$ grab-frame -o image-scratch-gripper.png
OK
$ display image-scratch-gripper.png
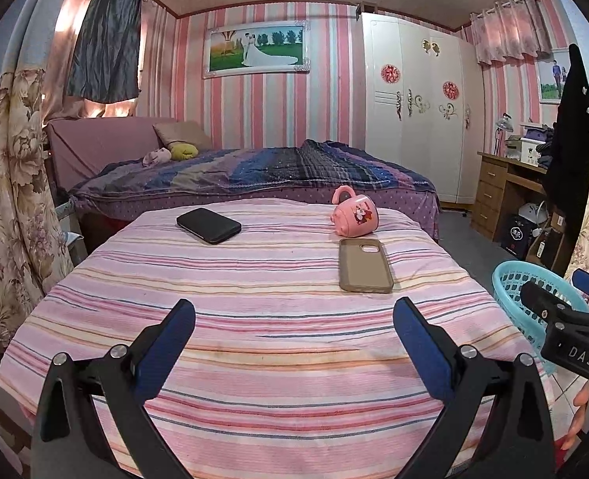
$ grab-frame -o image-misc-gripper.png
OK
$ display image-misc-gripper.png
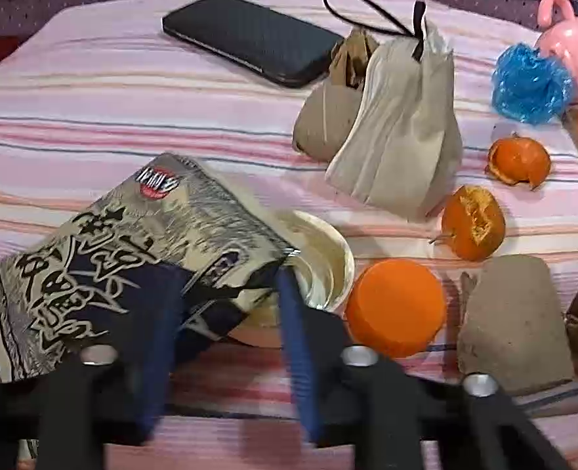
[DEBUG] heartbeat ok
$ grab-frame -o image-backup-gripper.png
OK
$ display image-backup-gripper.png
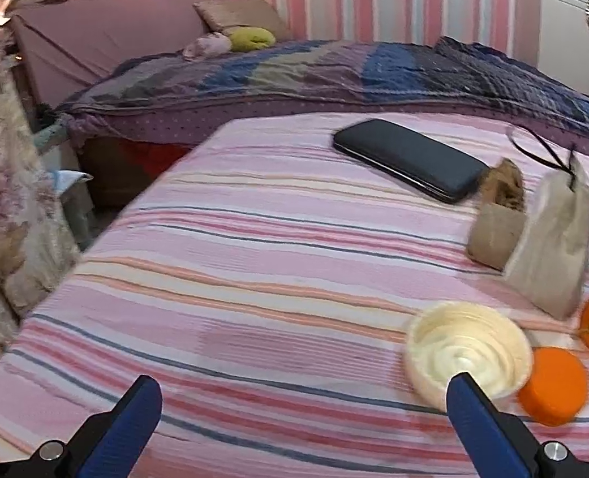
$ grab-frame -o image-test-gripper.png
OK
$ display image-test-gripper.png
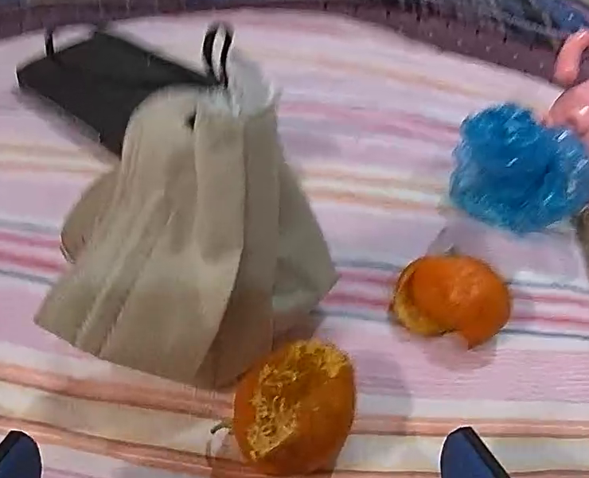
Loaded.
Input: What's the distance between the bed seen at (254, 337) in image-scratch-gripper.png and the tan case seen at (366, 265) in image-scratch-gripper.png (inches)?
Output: 8.2 inches
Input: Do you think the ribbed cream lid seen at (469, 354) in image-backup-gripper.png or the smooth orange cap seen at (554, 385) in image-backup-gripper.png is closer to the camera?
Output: the smooth orange cap
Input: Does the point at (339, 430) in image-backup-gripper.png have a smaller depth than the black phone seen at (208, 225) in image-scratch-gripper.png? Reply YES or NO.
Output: YES
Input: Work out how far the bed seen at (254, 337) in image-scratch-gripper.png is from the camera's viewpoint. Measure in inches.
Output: 9.4 inches
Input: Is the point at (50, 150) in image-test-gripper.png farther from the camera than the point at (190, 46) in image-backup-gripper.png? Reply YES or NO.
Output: NO
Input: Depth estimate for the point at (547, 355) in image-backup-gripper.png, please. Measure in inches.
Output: 5.1 inches
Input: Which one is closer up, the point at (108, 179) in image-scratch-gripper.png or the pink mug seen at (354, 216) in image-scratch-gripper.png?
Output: the pink mug seen at (354, 216) in image-scratch-gripper.png
